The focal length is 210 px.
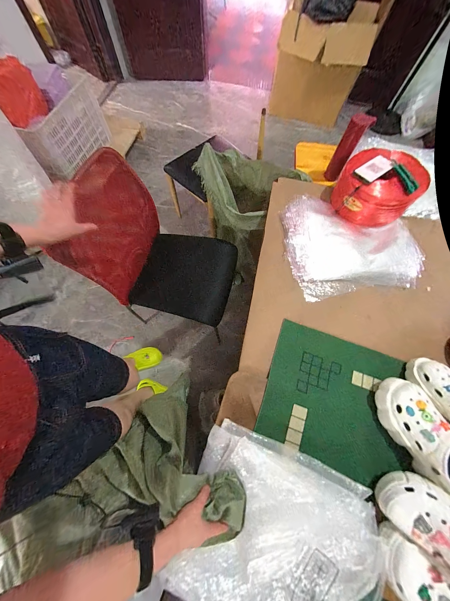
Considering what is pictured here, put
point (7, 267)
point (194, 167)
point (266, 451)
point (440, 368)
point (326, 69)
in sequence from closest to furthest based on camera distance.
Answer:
1. point (7, 267)
2. point (266, 451)
3. point (440, 368)
4. point (194, 167)
5. point (326, 69)

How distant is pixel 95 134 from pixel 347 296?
81.31 inches

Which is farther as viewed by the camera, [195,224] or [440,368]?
[195,224]

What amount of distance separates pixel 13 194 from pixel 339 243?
170.7cm

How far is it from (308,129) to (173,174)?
175.4cm

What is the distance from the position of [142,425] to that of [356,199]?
113.1 cm

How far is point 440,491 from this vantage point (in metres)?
0.447

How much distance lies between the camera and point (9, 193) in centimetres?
115.2

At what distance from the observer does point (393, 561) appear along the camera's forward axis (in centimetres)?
42.4

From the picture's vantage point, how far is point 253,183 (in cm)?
108.0

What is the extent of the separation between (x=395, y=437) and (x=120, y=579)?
64.9 centimetres

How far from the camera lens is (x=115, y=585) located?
315 mm

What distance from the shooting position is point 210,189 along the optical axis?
993 millimetres

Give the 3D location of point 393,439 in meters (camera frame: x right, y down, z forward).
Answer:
(0.443, 0.364, 0.537)

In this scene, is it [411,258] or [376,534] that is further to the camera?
[411,258]

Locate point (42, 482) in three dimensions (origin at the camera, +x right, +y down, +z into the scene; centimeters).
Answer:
(-38.0, 37.7, 42.7)

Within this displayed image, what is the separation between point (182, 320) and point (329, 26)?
256.5 centimetres

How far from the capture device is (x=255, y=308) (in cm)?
68.9

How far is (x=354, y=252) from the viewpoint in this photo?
720 millimetres

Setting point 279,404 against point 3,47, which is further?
point 3,47

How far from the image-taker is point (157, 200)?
68.21 inches

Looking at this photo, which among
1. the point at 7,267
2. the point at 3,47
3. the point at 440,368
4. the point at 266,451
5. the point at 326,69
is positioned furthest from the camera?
the point at 326,69

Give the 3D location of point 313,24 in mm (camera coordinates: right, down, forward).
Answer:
(680, -2120, 1576)
